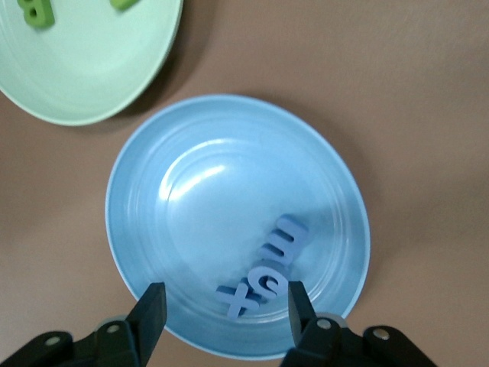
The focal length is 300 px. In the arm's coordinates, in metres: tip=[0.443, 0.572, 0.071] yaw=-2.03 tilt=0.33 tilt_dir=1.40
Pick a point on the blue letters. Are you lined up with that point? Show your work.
Blue letters: at (263, 274)
Where the gripper would land: (258, 245)
Offset right in the picture ≈ 0.006 m
Offset up in the picture ≈ -0.019 m
Picture right, in the arm's axes = (cos(yaw), sin(yaw)) = (cos(-2.03), sin(-2.03)) = (-0.443, -0.896)
Picture up, in the arm's axes = (-sin(yaw), cos(yaw)) = (0.896, -0.443)
Move = offset right * picture right + offset up * picture up = 0.006 * (-0.443, -0.896) + (-0.019) * (0.896, -0.443) = (-0.020, 0.003) m
Goal = tip + move = (0.443, 0.572) + (-0.020, 0.003) = (0.423, 0.575) m
Distance to move = sqrt((-0.020)^2 + 0.003^2) = 0.02022 m
Lined up (within 0.02 m)? 0.02022 >= 0.02, so no
